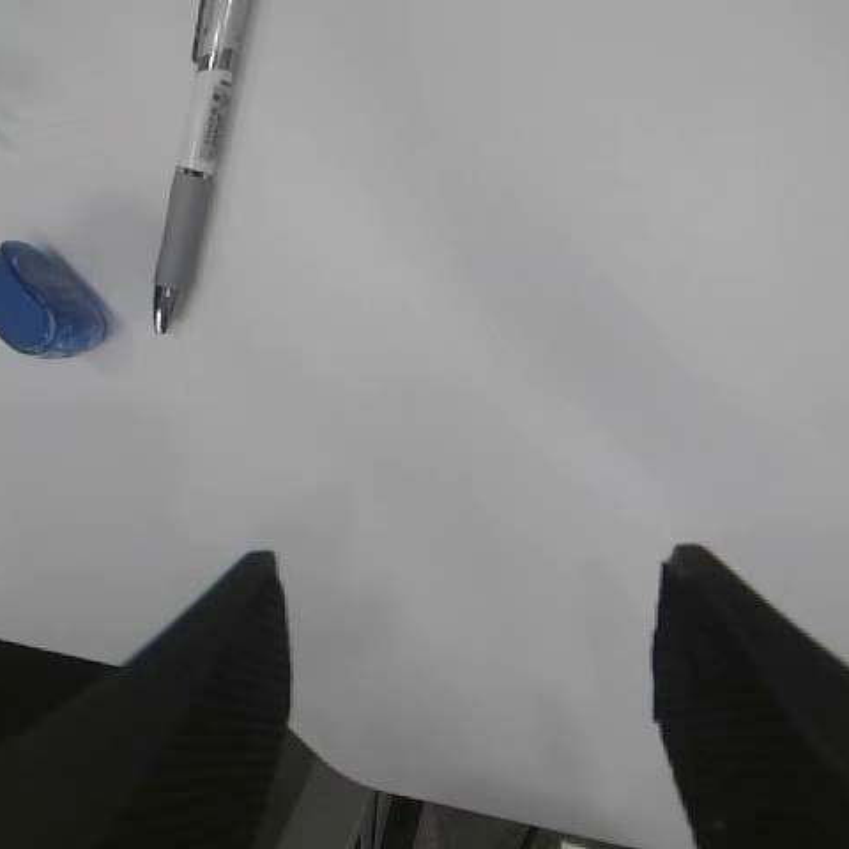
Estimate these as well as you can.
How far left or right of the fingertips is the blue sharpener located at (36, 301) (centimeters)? 12.9 left
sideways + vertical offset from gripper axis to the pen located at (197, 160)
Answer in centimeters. 8.5 left, then 2.4 up
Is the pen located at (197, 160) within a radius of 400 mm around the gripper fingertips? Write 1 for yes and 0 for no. 1
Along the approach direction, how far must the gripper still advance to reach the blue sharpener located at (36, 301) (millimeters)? 160
